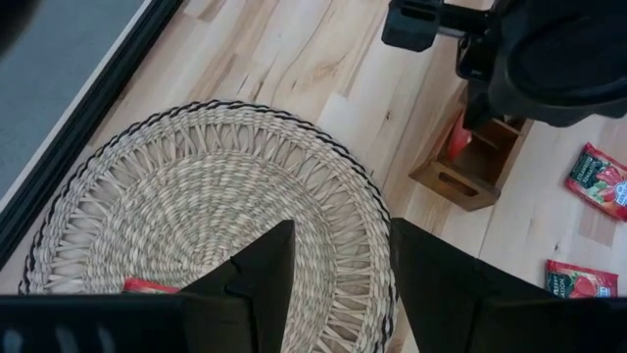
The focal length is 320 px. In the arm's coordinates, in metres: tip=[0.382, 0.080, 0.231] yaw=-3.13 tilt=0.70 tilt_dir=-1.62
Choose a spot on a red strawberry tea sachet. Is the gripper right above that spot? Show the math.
Red strawberry tea sachet: pixel (598, 177)
Where the gripper would land: (317, 274)
Offset right in the picture ≈ 0.314 m
Offset up in the picture ≈ 0.101 m
Picture right, in the arm's axes = (cos(yaw), sin(yaw)) = (cos(-3.13), sin(-3.13)) = (-1.000, -0.012)
Picture up, in the arm's axes = (-sin(yaw), cos(yaw)) = (0.012, -1.000)
Move = offset right × picture right + offset up × picture up = 0.314 × (-1.000, -0.012) + 0.101 × (0.012, -1.000) = (-0.313, -0.105) m
New position = tip + move = (0.382, 0.080) + (-0.313, -0.105) = (0.069, -0.025) m
Distance to move = √((-0.313)² + (-0.105)²) = 0.330 m
Lined up (within 0.02 m)? 0.330 ≥ 0.02, so no
